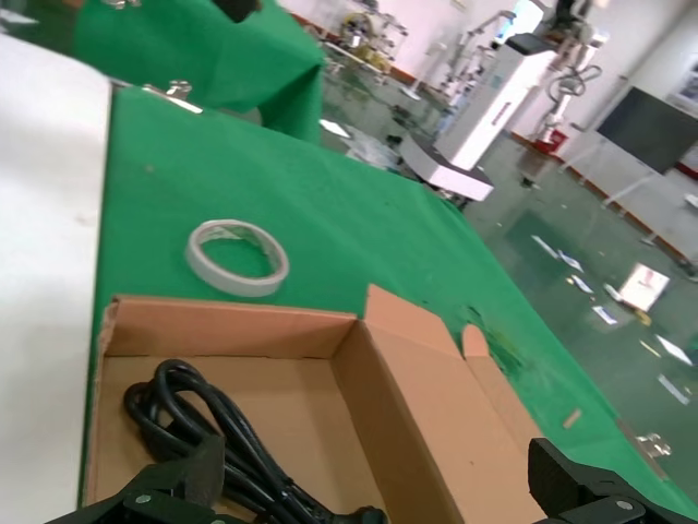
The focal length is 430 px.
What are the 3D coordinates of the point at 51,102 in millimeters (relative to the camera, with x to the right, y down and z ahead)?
(-313, -170, 442)

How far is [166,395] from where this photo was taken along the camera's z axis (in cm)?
23.5

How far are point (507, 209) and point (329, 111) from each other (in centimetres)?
188.0

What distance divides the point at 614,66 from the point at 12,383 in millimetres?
7390

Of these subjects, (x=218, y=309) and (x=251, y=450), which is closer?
(x=251, y=450)

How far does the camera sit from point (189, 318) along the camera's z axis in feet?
0.898

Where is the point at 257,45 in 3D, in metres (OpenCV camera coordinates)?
(-0.248, -0.584, 1.129)

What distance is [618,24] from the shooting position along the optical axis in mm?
5820

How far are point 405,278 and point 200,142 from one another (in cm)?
31.0

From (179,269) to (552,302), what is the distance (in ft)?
9.477

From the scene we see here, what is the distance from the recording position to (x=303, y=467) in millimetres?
278

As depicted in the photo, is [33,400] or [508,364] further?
[508,364]

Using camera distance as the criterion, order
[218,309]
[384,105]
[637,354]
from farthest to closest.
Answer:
1. [384,105]
2. [637,354]
3. [218,309]

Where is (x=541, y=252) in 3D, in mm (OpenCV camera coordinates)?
(1566, -100, 3508)

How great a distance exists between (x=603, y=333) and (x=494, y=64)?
192.4cm

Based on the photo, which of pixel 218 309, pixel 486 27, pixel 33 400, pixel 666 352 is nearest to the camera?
pixel 33 400

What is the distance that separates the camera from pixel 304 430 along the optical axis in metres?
0.300

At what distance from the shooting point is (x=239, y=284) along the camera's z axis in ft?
1.185

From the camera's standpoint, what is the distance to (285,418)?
29.9cm

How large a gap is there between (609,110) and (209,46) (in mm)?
6437

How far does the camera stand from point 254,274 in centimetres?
40.0

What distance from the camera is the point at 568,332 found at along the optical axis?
260.5cm

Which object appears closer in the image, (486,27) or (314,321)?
(314,321)
